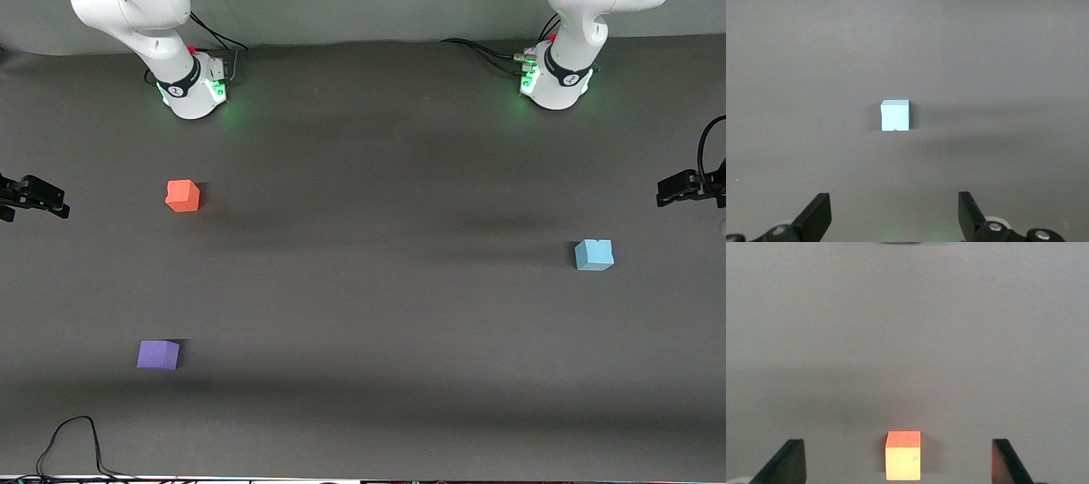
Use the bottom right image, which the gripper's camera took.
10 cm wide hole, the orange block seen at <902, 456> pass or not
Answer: Yes
